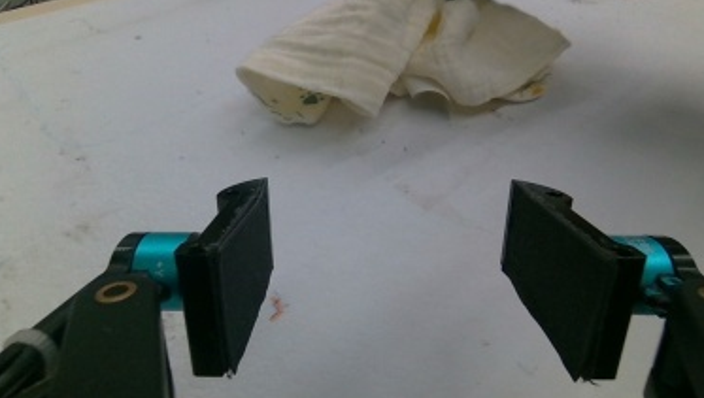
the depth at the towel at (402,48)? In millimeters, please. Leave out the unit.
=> 248
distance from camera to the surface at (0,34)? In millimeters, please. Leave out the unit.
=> 326
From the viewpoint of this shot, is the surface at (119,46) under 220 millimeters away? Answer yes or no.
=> no
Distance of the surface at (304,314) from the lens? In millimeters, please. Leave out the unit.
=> 175
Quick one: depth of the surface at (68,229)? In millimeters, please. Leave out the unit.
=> 201
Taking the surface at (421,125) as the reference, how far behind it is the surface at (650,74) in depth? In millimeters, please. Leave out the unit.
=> 50
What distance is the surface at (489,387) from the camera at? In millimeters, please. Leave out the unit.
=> 158
